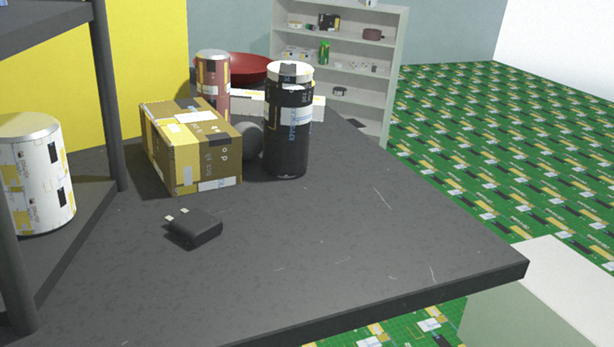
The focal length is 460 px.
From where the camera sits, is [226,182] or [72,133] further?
[72,133]

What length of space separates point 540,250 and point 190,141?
126.2 centimetres

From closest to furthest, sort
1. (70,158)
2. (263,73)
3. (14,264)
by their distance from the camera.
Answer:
(14,264)
(70,158)
(263,73)

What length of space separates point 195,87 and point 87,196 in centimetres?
49.0

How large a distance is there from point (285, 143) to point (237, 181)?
0.08 m

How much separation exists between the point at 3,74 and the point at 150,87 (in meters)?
0.20

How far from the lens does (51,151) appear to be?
1.459 ft

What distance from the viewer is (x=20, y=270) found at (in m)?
0.35

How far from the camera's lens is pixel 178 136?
576mm

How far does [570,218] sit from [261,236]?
7.532 feet

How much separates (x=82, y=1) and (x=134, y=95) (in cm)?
23.7

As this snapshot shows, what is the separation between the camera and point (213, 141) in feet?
1.90

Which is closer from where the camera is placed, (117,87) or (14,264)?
(14,264)

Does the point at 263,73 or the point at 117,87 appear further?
the point at 263,73

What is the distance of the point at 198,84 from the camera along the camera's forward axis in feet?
2.38

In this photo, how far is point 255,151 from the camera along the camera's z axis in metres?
0.67

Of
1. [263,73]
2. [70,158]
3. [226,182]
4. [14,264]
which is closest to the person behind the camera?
[14,264]

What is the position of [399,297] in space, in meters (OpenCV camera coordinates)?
(0.092, 0.123, 0.455)

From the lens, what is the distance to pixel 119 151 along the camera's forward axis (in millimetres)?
564

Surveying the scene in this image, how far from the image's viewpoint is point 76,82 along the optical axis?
64.3 cm

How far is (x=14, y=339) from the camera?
37.5cm

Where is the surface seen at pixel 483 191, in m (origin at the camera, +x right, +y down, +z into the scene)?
(0.974, 0.098, 2.530)

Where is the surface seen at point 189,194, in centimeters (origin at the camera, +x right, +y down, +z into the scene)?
(-15.3, 2.8, 59.4)
